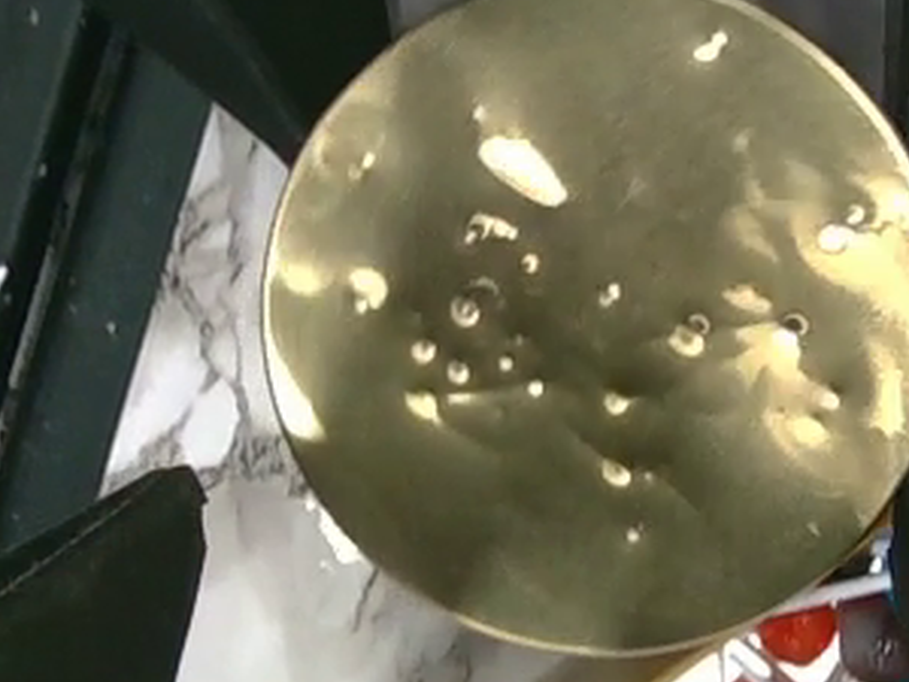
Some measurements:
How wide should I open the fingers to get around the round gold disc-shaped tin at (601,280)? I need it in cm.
roughly 8.0 cm

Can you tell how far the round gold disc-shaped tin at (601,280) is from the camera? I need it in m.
Looks like 0.140 m.

